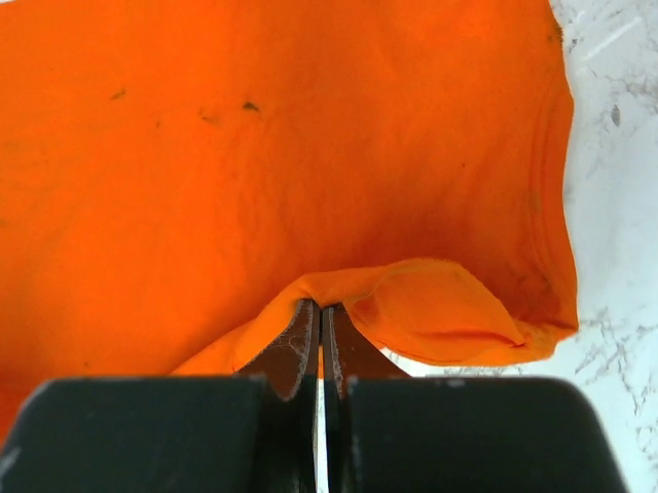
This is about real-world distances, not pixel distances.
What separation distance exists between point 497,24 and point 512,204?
121 millimetres

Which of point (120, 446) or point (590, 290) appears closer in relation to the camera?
point (120, 446)

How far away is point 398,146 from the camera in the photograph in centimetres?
28.6

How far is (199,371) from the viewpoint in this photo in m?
0.313

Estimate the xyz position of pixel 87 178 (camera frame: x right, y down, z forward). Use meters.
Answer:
(-0.194, -0.056, 0.323)

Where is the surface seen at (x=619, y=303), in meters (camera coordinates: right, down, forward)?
(0.209, 0.040, 0.285)

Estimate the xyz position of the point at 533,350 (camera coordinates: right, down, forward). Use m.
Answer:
(0.135, 0.068, 0.262)

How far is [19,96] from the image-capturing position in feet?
1.053

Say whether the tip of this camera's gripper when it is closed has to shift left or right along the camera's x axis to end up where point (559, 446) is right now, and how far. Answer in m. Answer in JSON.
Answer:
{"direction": "right", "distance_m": 0.020}

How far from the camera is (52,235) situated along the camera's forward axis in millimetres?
334

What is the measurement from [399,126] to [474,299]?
0.131 meters

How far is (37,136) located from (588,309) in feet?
1.470

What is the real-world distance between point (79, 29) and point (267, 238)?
0.711 ft

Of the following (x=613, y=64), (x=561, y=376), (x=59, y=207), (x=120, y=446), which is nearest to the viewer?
(x=120, y=446)

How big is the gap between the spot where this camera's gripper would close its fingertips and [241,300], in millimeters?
181

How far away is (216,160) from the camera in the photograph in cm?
30.6

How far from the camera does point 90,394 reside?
33mm

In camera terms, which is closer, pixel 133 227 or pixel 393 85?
pixel 393 85

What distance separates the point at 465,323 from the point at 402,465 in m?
0.212

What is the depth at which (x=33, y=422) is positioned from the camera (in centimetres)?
3.2

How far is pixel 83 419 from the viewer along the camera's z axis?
0.032 meters

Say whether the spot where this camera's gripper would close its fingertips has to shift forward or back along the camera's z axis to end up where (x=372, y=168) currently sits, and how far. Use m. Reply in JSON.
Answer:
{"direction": "forward", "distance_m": 0.141}

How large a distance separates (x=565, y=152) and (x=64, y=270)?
398mm

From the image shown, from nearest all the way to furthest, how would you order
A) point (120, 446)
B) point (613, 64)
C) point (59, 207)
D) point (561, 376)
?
point (120, 446) < point (613, 64) < point (561, 376) < point (59, 207)

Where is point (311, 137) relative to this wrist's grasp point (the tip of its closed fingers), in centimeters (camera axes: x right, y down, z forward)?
(-1.0, -10.2, 14.5)

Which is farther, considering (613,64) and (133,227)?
(133,227)

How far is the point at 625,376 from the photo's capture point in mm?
292
